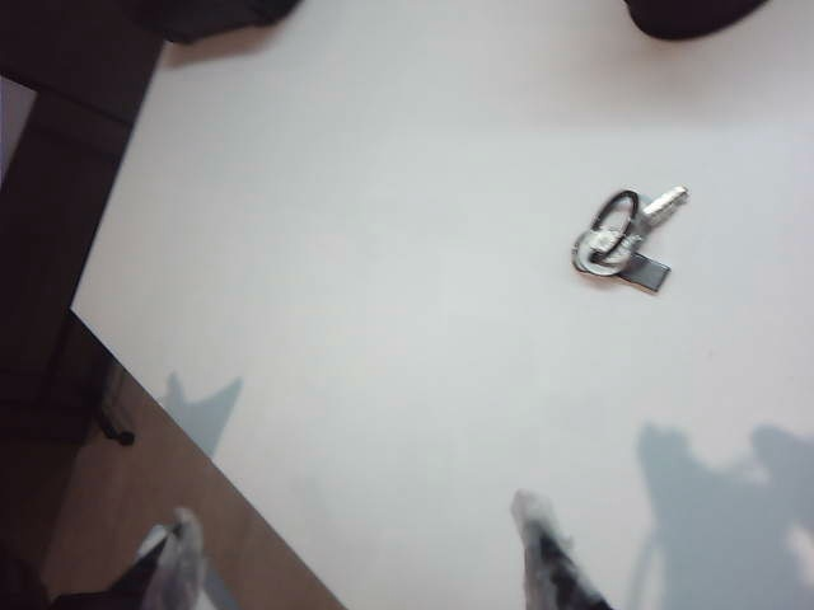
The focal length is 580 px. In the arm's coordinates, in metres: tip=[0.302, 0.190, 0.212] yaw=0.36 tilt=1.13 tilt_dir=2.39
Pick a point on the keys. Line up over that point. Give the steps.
Keys: pixel (620, 238)
Going straight down, the gripper lands at: (727, 545)
Offset right in the picture ≈ -0.019 m
Offset up in the picture ≈ 0.131 m
Picture right, in the arm's axes = (cos(yaw), sin(yaw)) = (cos(0.36), sin(0.36)) = (0.936, 0.352)
Picture up, in the arm's axes = (-sin(yaw), cos(yaw)) = (-0.352, 0.936)
Move = offset right × picture right + offset up × picture up = -0.019 × (0.936, 0.352) + 0.131 × (-0.352, 0.936) = (-0.064, 0.116) m
Goal = tip + move = (0.302, 0.190) + (-0.064, 0.116) = (0.238, 0.306) m
Distance to move = √((-0.064)² + 0.116²) = 0.132 m
Lined up before the move (within 0.02 m)? 0.132 ≥ 0.02, so no
